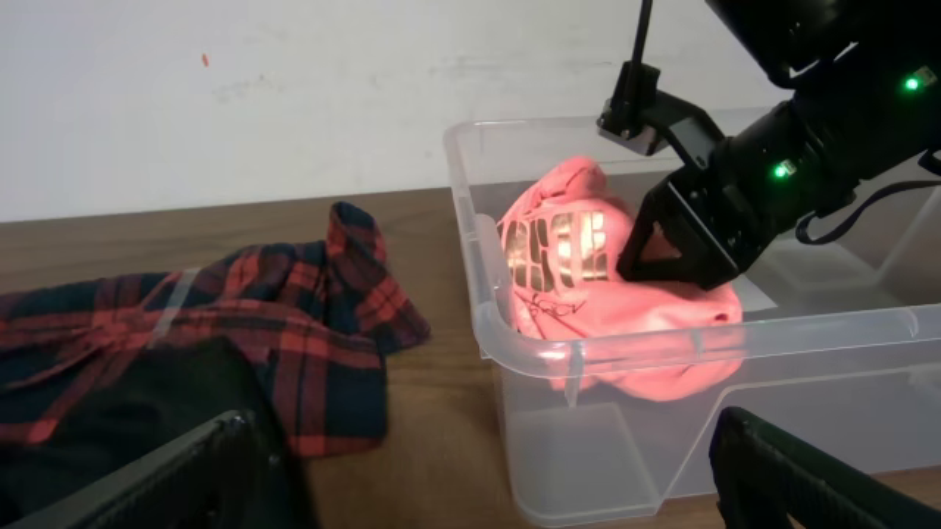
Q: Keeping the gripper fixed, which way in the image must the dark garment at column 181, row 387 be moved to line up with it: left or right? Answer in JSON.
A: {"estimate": "right"}
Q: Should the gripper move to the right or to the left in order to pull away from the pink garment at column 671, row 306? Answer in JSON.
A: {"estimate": "left"}
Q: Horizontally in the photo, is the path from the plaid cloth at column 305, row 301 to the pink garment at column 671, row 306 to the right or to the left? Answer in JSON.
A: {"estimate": "right"}
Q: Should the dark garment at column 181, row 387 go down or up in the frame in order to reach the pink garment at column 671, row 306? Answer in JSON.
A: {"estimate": "up"}
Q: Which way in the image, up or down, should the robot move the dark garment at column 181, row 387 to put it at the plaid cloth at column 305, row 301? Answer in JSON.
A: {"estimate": "up"}
